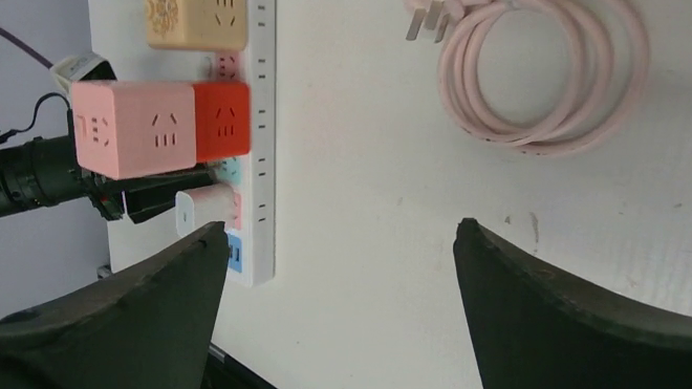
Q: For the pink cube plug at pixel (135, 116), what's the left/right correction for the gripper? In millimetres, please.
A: left 135
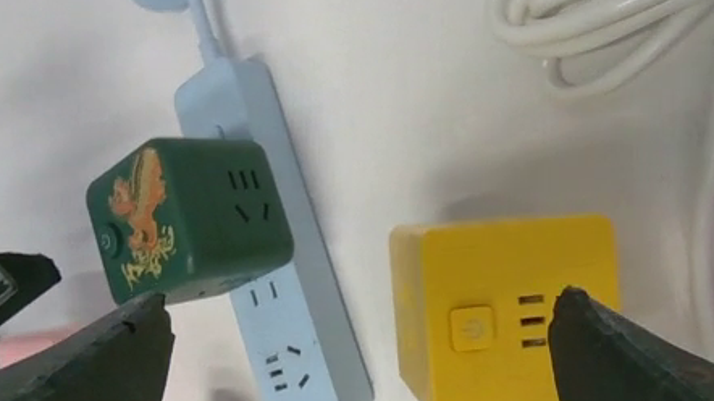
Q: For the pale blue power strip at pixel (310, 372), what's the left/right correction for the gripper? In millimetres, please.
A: left 22
